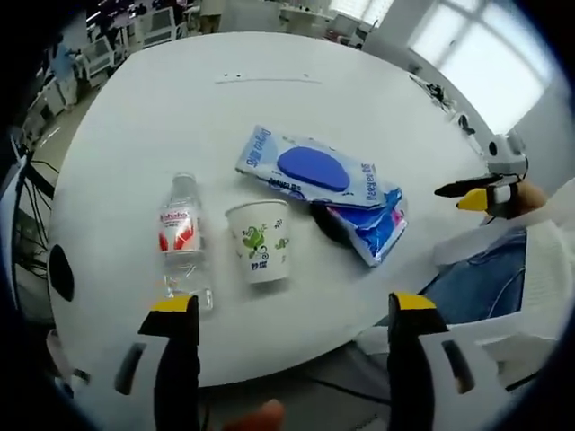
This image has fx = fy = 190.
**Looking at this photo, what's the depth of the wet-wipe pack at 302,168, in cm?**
The wet-wipe pack at 302,168 appears at a camera distance of 26.4 cm.

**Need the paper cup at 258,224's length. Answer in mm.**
The object referred to as the paper cup at 258,224 is roughly 80 mm long.

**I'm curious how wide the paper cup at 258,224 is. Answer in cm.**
To grasp the paper cup at 258,224, the gripper must open about 5.6 cm.

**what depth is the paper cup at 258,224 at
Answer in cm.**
The camera is separated from the paper cup at 258,224 by 18.4 cm.

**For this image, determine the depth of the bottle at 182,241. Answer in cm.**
The range from the camera to the bottle at 182,241 is 16.3 cm.

